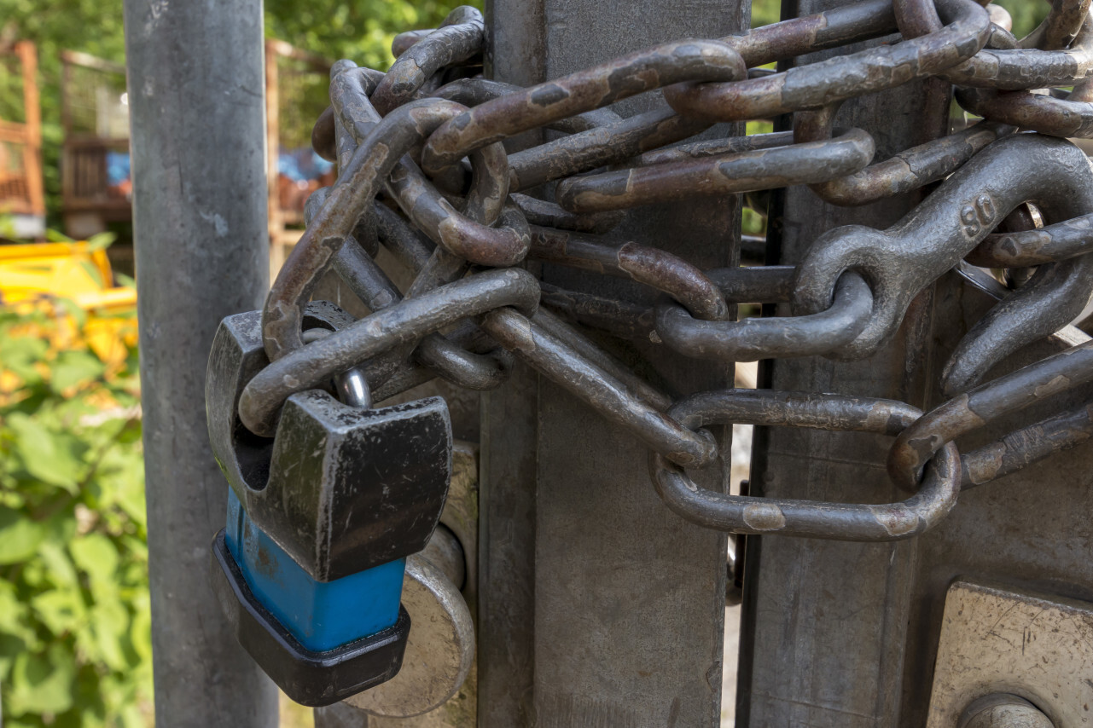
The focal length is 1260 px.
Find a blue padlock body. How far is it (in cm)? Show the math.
Position in the image: (307, 595)
Edges: (226, 540), (390, 626)
Size in the image = √((390 - 226)² + (626 - 540)²) = 185 px
Physical size ≈ 5.0 cm
Distance = focal length · physical size / size in the image = 1260 · 5.0 / 185 = 34.1 cm
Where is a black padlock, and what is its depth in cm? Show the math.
Position in the image: (320, 522)
Edges: (307, 309), (337, 699)
Size in the image = √((337 - 307)² + (699 - 309)²) = 391 px
Physical size ≈ 10.5 cm
Distance = focal length · physical size / size in the image = 1260 · 10.5 / 391 = 33.8 cm
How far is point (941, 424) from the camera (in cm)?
33.9
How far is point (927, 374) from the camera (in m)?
0.36
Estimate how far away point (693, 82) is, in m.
0.32
